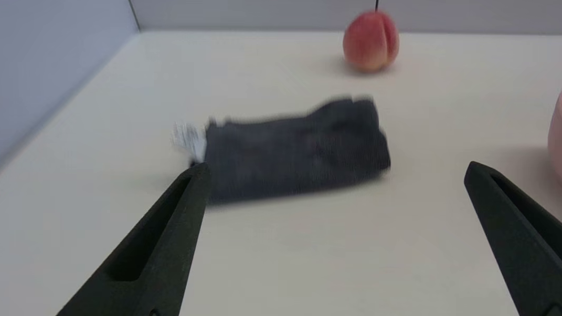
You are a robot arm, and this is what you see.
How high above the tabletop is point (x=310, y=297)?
0.0 in
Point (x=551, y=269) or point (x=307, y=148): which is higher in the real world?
point (x=551, y=269)
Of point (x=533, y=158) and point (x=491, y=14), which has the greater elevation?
point (x=491, y=14)
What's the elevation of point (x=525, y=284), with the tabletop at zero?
5.8 in
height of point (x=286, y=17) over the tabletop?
0.9 in
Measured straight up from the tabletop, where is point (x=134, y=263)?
6.2 in
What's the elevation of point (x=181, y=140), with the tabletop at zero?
2.1 in
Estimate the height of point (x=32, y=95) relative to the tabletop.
1.0 in
